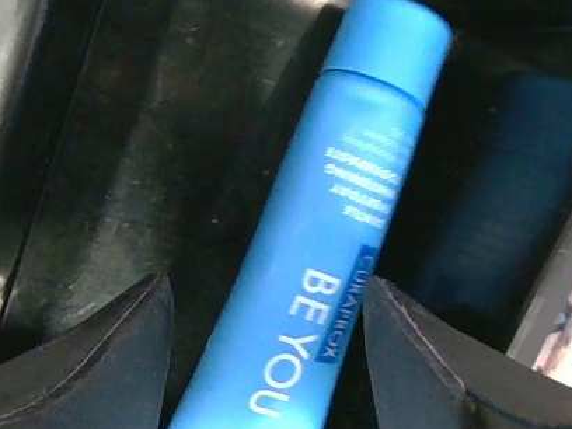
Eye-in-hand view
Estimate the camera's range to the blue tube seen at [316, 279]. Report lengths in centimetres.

Estimated at 14.9 centimetres.

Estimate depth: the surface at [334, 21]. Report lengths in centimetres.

I'd say 17.3 centimetres.

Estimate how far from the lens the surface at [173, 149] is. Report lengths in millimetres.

Somewhere near 173 millimetres.

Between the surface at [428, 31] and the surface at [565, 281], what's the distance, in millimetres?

~68 millimetres

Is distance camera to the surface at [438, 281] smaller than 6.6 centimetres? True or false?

False.

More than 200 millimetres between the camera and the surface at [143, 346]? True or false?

False.

